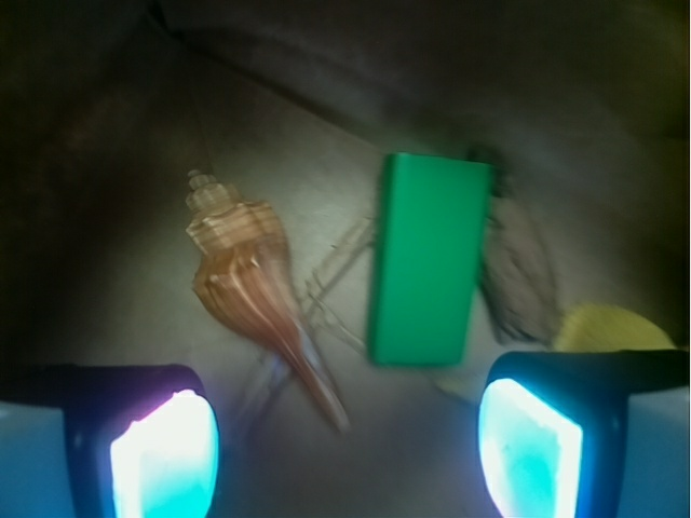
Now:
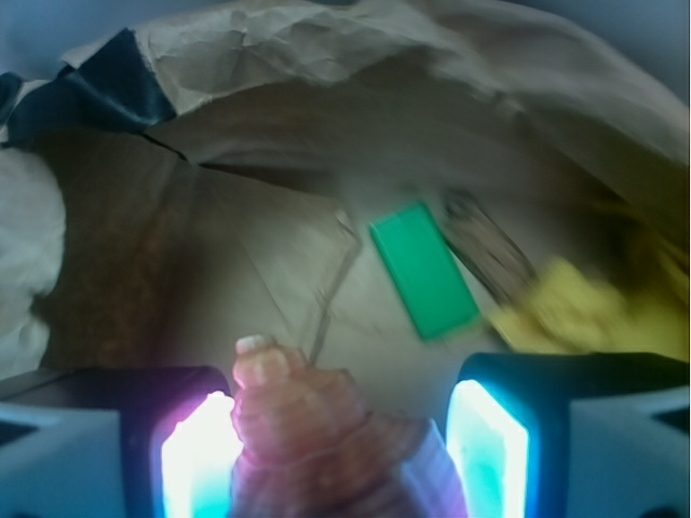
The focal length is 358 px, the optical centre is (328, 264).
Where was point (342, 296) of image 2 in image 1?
[344, 293]
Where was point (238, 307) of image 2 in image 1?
[181, 267]
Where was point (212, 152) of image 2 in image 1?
[207, 22]
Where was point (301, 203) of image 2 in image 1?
[319, 141]
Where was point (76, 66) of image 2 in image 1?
out of view
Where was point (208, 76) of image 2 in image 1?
out of view
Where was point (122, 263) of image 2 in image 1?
[17, 150]
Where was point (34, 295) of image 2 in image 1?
out of view
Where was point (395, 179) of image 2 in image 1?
[466, 146]
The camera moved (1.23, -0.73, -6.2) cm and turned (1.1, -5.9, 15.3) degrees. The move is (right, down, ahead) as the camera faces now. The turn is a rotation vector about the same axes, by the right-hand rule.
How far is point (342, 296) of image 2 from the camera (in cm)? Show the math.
In image 1: (344, 293)
Lens distortion: small
With the camera's turn undone = (344, 293) rotated by (-1.1, 5.9, -15.3) degrees = (389, 290)
Disparity in x = 389 - 342 = 47 px
Pixels from centre = 389 - 328 = 61 px
Depth = (focal length * move right - pixels from centre * move ahead) / disparity = (358 * 1.23 - 61 * (-6.2)) / 47 = (440.34 - (-378.2)) / 47 = 818.54 / 47 = 17.4 cm
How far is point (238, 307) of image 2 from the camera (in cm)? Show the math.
In image 1: (181, 267)
Lens distortion: small
With the camera's turn undone = (181, 267) rotated by (-1.1, 5.9, -15.3) degrees = (229, 306)
Disparity in x = 229 - 238 = -9 px, too small to triangulate
Depth: about 18.3 cm
